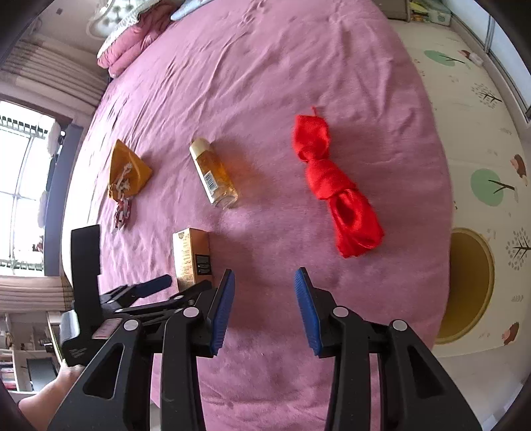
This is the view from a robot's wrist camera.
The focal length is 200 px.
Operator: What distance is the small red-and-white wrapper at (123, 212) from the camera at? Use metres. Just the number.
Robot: 0.388
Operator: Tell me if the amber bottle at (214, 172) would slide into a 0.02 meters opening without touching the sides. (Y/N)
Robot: N
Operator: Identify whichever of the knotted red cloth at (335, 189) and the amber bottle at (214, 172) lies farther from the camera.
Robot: amber bottle
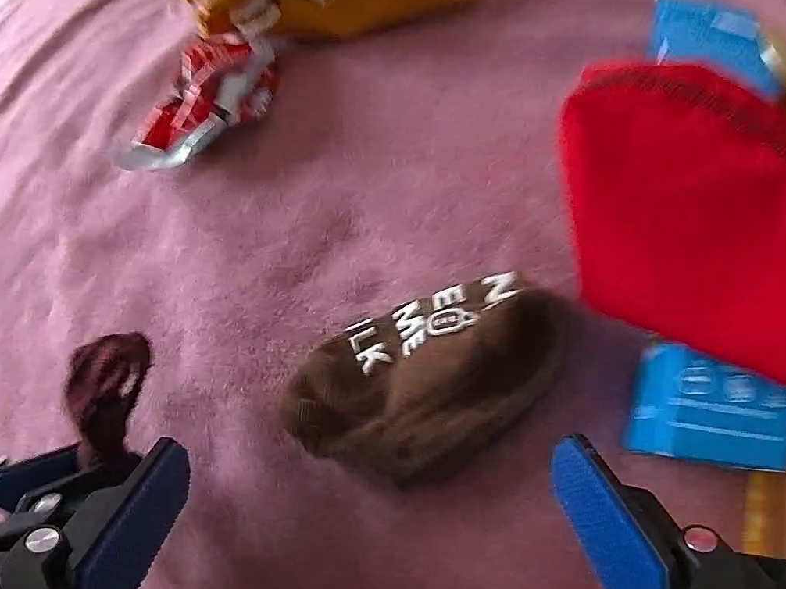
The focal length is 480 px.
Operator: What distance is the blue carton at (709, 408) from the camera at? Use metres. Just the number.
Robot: 0.103
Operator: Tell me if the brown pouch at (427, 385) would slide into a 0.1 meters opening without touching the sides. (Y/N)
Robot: Y
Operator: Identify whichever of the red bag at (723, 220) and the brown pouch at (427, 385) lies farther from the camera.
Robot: brown pouch
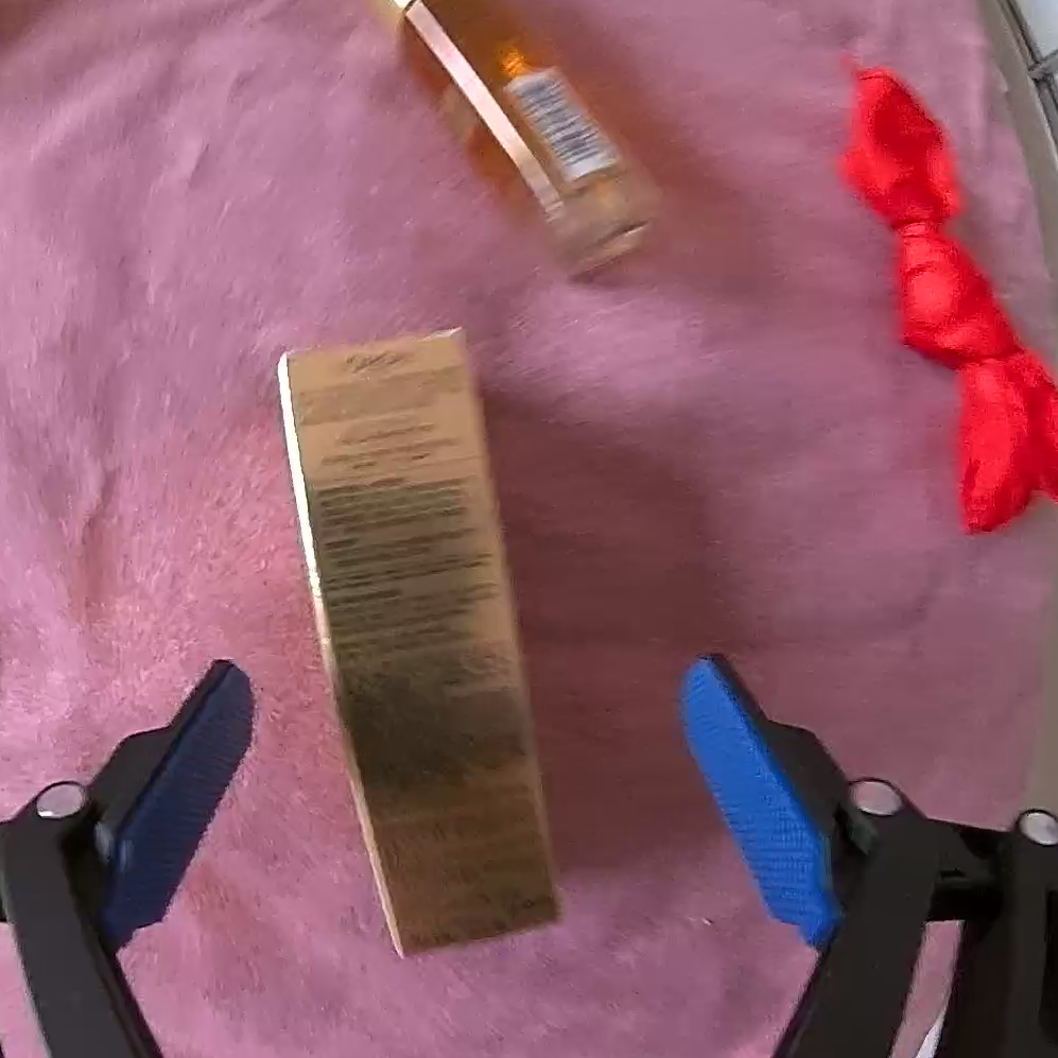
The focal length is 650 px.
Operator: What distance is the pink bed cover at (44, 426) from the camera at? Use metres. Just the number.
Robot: 0.142
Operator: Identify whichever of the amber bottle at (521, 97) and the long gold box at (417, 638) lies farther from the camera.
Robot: amber bottle
